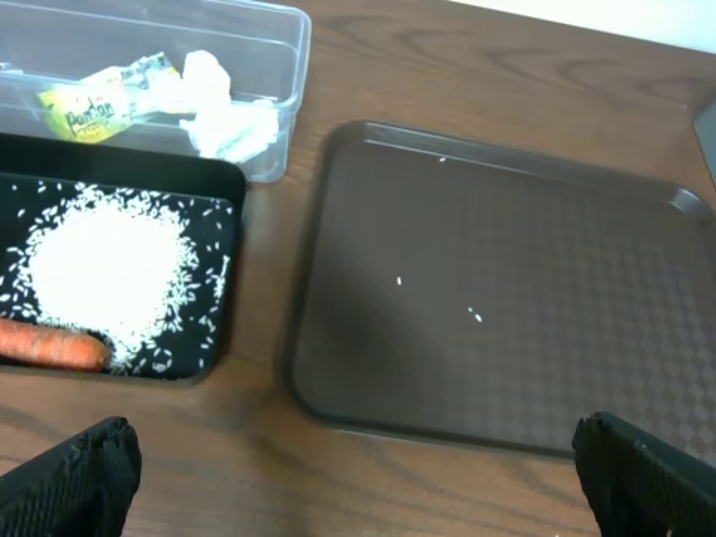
Between the spot at pixel [316, 21] and the spot at pixel [311, 261], the one lying at greater depth is the spot at pixel [316, 21].
Between the spot at pixel [258, 424] and the spot at pixel [316, 227], the one lying at greater depth is the spot at pixel [316, 227].
distance from the spot at pixel [333, 355] to the spot at pixel [260, 290] is roughly 8.1 cm
The spot at pixel [88, 308] is at a depth of 36.8 cm.
The camera sees the spot at pixel [333, 355] at a depth of 37.3 cm.
Relative to the camera, the spot at pixel [260, 290] sits at a depth of 39.5 cm.
